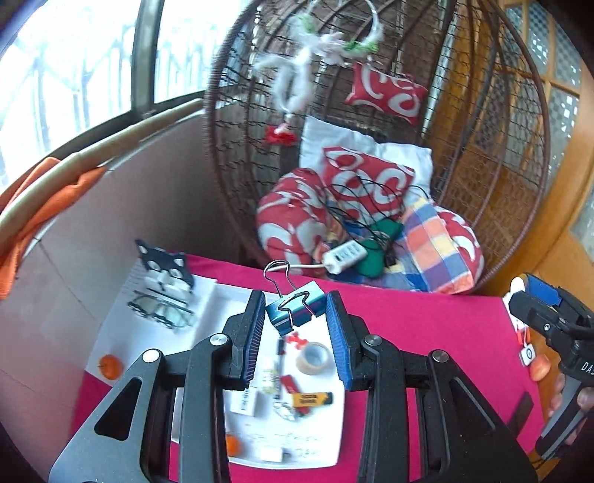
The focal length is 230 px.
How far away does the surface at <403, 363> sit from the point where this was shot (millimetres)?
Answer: 63 mm
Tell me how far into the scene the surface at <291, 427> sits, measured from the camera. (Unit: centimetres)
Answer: 27.7 cm
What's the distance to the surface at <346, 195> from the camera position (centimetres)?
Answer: 78.4 cm
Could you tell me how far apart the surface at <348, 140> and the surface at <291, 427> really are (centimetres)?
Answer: 91.9 cm
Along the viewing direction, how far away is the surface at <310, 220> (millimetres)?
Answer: 550 mm
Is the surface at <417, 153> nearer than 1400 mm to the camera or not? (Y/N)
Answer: Y
